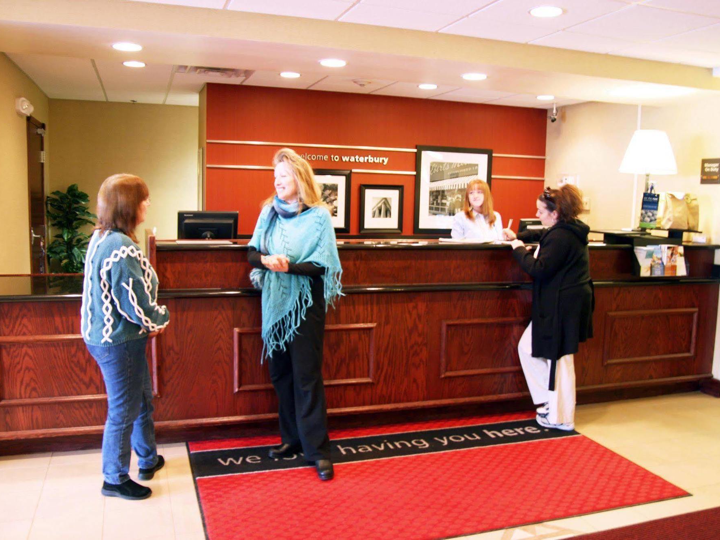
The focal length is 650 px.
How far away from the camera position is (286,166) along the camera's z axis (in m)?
3.21

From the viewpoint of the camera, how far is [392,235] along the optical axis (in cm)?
686

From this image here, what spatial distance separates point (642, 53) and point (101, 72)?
4.62m

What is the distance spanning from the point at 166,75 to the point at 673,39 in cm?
425

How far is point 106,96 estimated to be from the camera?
762 cm

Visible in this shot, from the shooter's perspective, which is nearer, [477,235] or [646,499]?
[646,499]

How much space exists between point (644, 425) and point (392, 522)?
7.12ft

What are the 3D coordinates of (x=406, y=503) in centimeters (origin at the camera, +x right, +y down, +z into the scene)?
(22, 110, 306)

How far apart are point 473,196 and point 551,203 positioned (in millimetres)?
1090

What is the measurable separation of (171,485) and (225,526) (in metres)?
0.52

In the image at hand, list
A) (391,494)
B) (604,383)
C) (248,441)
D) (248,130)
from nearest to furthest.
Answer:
(391,494), (248,441), (604,383), (248,130)

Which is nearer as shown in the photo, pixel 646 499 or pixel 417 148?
pixel 646 499

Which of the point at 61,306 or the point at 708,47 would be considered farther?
the point at 708,47

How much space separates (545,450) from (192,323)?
2129 mm

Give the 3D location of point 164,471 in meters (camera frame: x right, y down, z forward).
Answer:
(-1.00, 1.03, 3.34)

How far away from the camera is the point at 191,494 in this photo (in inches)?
122

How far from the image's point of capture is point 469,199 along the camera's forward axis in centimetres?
495

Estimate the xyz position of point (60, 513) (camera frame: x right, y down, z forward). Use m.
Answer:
(-1.33, 1.08, 2.89)

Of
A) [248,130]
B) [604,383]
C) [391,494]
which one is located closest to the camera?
[391,494]

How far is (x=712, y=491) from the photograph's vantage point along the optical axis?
3278 mm

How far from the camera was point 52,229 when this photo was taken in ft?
25.4

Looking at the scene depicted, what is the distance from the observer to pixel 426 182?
22.9ft

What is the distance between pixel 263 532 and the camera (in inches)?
109
